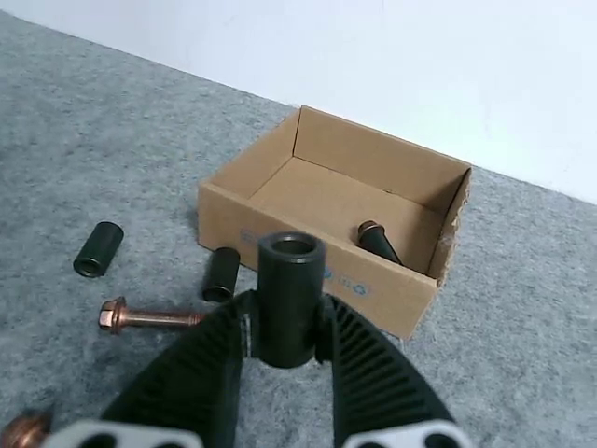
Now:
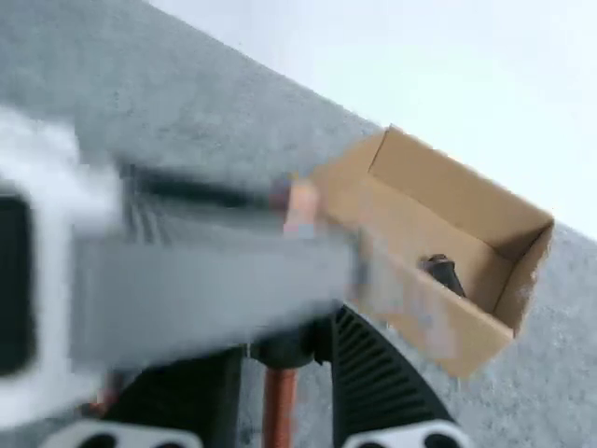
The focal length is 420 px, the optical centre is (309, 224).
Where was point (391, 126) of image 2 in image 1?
[303, 107]
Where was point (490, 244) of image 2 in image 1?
[419, 202]
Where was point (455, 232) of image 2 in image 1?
[385, 197]
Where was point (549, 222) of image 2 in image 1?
[467, 170]
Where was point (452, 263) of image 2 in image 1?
[381, 227]
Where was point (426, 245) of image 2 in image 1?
[356, 216]
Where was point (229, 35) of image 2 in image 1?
[132, 44]
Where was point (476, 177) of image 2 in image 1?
[392, 141]
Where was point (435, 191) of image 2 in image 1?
[358, 162]
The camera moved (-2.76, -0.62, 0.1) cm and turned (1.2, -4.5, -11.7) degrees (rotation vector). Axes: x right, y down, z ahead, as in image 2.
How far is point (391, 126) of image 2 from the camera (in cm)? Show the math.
Match in image 1: (303, 107)
Lens distortion: small
With the camera's turn undone = (303, 107) rotated by (-1.2, 4.5, 11.7) degrees = (359, 120)
Parallax in x = 359 - 391 = -32 px
Pixels from centre = 359 - 309 = 50 px
Depth = (focal length * move right - pixels from centre * move ahead) / parallax = (420 * (-2.76) - 50 * 0.1) / (-32) = (-1159.2 - 5) / (-32) = -1164.2 / (-32) = 36.4 cm
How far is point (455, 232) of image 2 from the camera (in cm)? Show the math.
Match in image 1: (385, 197)
Lens distortion: small
With the camera's turn undone = (385, 197) rotated by (-1.2, 4.5, 11.7) degrees = (422, 225)
Parallax in x = 422 - 455 = -33 px
Pixels from centre = 422 - 309 = 113 px
Depth = (focal length * move right - pixels from centre * move ahead) / parallax = (420 * (-2.76) - 113 * 0.1) / (-33) = (-1159.2 - 11.3) / (-33) = -1170.5 / (-33) = 35.5 cm
